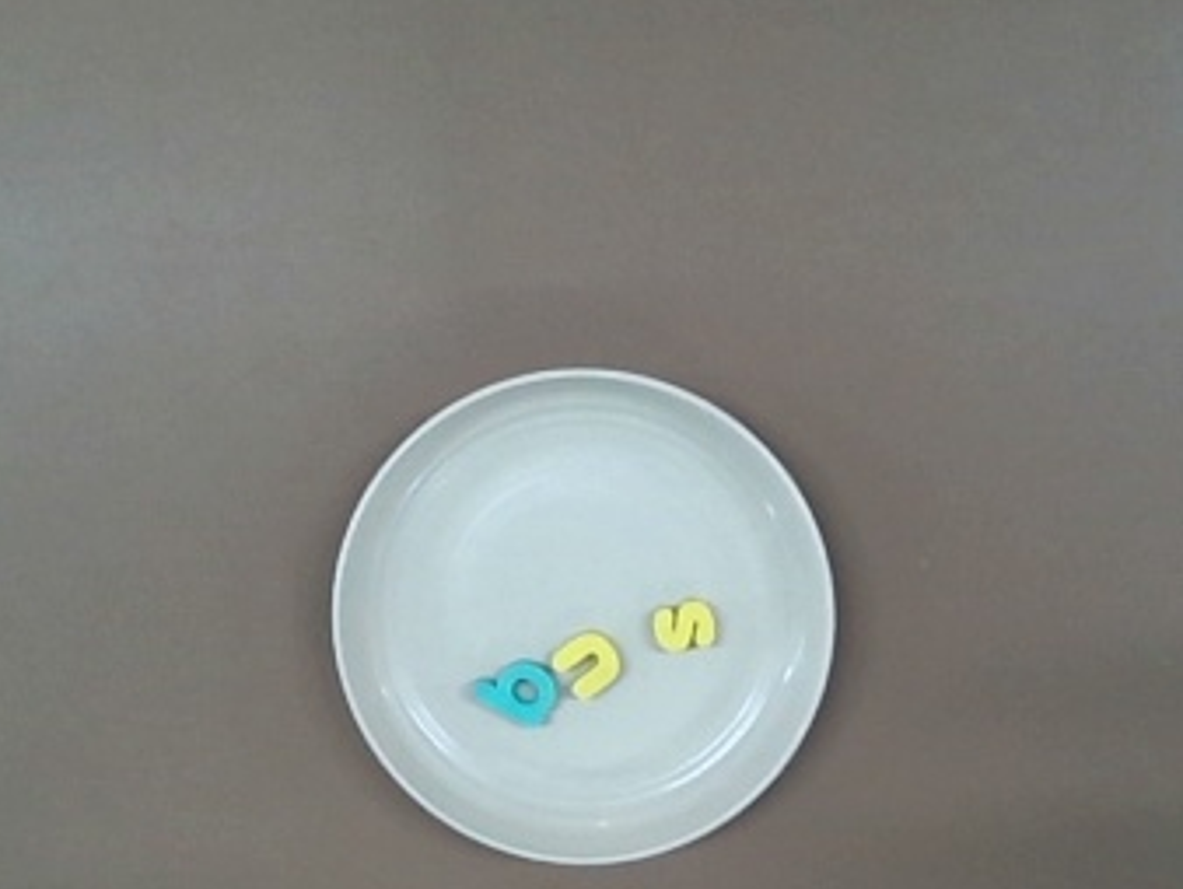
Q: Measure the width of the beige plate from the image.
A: 19.9 cm
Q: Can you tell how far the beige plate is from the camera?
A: 55.0 cm
